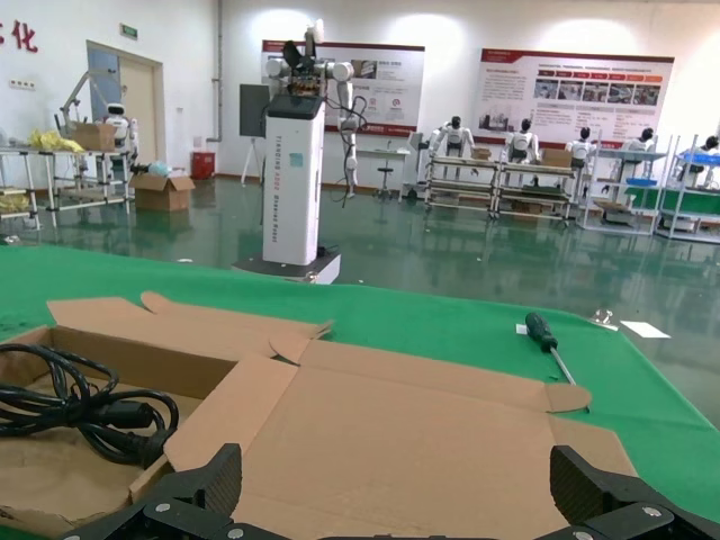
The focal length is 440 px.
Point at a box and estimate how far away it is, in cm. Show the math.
Pixel: (165, 194)
Edge pixels: (136, 190), (189, 195)
Size in pixels = sqrt((189 - 136)^2 + (195 - 190)^2) = 53 px
Physical size ≈ 59.8 cm
Distance = focal length * physical size / size in pixels = 440 * 59.8 / 53 = 496.5 cm
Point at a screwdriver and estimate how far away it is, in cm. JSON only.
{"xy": [538, 329], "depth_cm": 66.6}
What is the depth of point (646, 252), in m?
4.776
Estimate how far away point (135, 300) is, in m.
0.700
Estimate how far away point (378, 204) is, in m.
6.246
